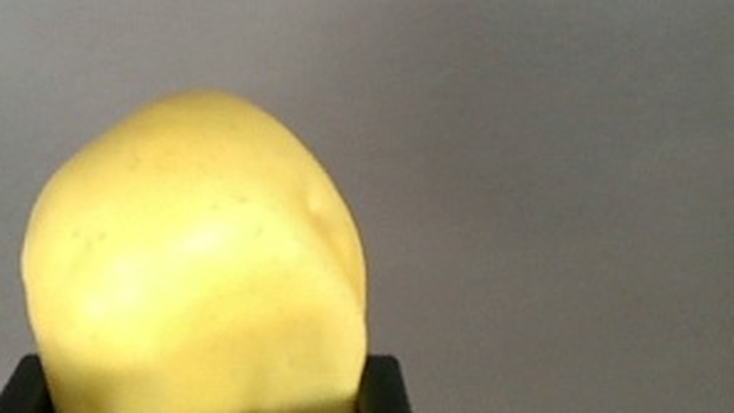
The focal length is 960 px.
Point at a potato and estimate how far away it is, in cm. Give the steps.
Pixel: (198, 359)
Edges: (56, 411), (364, 354)
Size in the image = sqrt((364 - 56)^2 + (411 - 354)^2) = 313 px
Real size ≈ 4.6 cm
Distance = focal length * real size / size in the image = 960 * 4.6 / 313 = 14.1 cm
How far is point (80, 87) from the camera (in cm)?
30.9
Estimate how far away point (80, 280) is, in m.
0.131
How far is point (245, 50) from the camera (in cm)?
30.7
